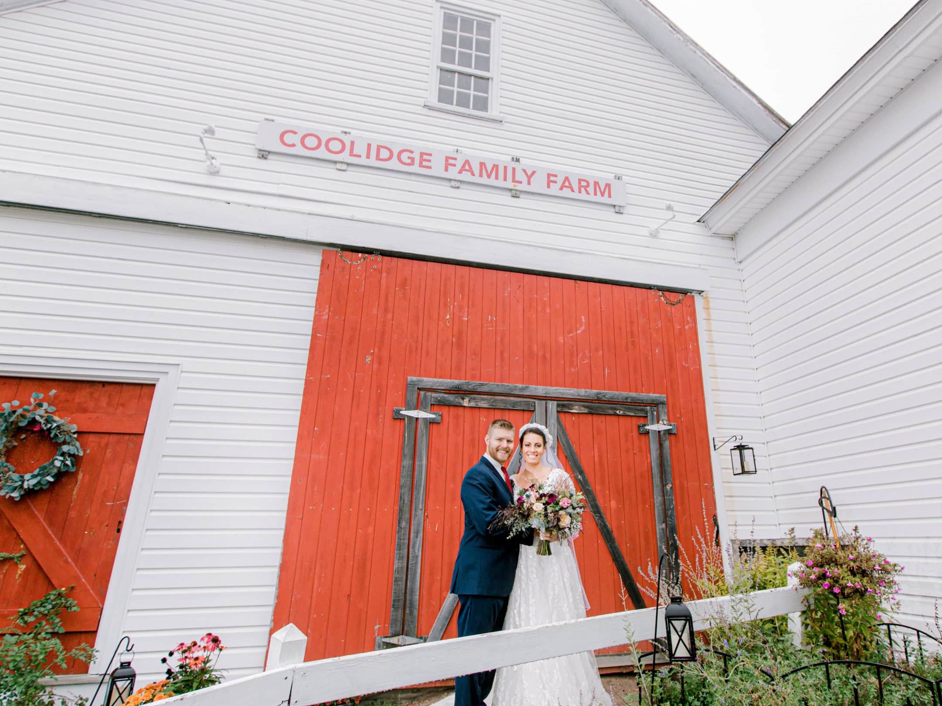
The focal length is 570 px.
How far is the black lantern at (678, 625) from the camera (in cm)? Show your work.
Endpoints: (676, 596), (683, 661)
True size ≈ 34.8 cm
Size in the image = √((683 - 676)² + (661 - 596)²) = 65 px
Depth = focal length · true size / size in the image = 570 · 34.8 / 65 = 305.2 cm
